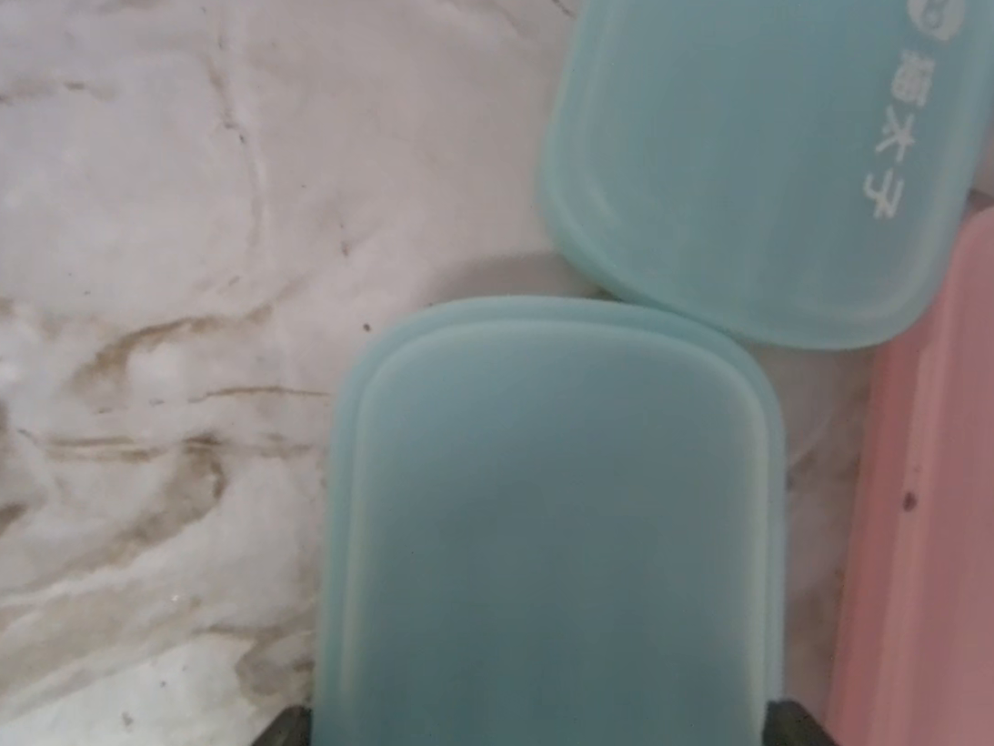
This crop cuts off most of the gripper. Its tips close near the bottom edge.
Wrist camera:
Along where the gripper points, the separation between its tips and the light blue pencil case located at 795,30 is 5cm.
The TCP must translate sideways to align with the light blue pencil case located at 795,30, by 4cm right.
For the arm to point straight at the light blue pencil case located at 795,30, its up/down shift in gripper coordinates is 9cm up.
